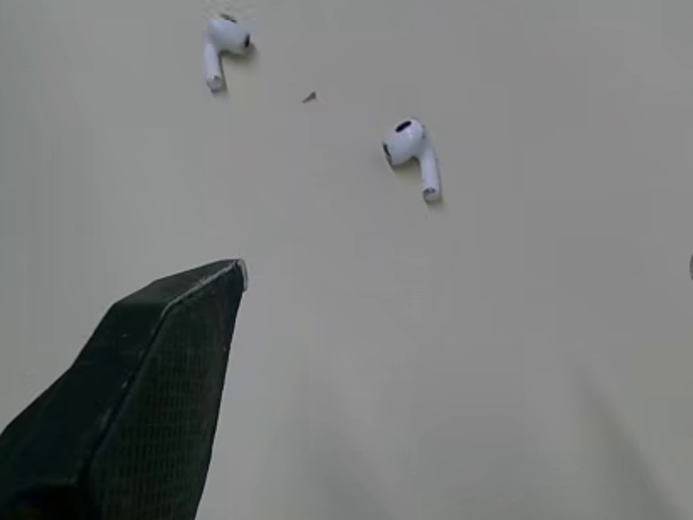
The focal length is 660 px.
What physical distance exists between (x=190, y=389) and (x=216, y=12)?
0.206 meters

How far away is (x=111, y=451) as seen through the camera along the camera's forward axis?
65mm

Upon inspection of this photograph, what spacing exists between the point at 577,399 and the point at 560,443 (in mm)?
13

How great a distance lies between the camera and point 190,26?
251 mm

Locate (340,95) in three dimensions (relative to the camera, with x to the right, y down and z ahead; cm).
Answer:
(-0.2, -6.1, 24.0)

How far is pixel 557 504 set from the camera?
17.0 centimetres

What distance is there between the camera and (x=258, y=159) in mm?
227

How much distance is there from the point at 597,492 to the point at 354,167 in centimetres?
12.6

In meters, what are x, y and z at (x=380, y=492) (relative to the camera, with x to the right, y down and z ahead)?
(0.009, 0.055, 0.160)

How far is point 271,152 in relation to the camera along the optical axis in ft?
0.750

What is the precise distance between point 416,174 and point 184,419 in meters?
0.159

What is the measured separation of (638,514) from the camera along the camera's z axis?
163 millimetres

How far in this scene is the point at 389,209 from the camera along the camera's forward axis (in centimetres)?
22.0

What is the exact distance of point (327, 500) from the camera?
152 mm

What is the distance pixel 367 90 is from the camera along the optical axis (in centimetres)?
24.1

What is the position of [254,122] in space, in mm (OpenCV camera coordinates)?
(-32, -49, 234)
